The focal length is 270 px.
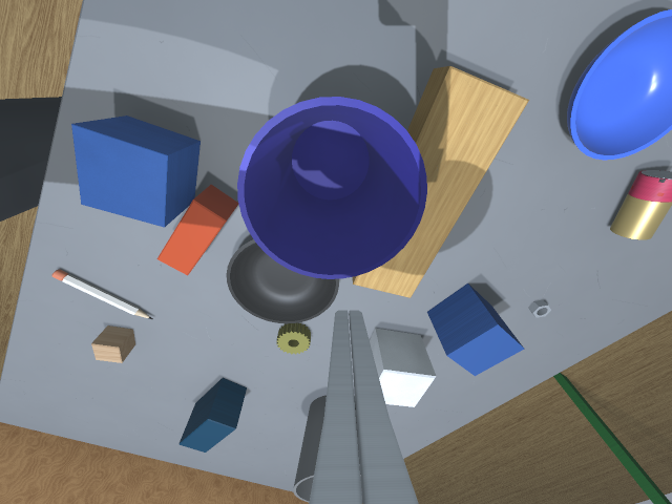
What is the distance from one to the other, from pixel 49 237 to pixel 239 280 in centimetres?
16.1

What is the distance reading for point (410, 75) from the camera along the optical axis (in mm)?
178

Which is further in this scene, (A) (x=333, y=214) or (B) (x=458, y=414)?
(B) (x=458, y=414)

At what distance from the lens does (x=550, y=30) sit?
0.169m

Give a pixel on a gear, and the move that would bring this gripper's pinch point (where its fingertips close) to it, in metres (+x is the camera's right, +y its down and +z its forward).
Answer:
(294, 333), offset (-0.049, 0.056, 0.154)

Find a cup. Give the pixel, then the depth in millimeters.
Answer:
[332,187], 212 millimeters

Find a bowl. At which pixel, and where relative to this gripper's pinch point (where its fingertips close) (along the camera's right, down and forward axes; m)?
(276, 288), offset (-0.063, 0.007, 0.135)

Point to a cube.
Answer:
[135, 168]

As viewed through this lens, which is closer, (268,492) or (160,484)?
(160,484)

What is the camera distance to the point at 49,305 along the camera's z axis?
268mm

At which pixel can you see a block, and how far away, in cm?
(455, 165), 18.0 cm

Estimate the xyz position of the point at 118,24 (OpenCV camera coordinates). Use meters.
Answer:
(-0.129, -0.134, 0.160)

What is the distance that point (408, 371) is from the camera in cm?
26.0

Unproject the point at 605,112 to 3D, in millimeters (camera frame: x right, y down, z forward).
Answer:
(189, -98, 190)

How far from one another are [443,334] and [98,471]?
20.69 inches

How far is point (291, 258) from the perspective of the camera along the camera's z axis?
0.153 meters

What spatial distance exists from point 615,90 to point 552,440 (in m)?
2.689

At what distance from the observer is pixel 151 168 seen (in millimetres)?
157

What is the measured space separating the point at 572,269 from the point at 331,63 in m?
0.288

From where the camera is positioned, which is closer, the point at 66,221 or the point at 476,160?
the point at 476,160

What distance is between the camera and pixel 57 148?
0.637 feet

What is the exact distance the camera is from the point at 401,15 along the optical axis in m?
0.162
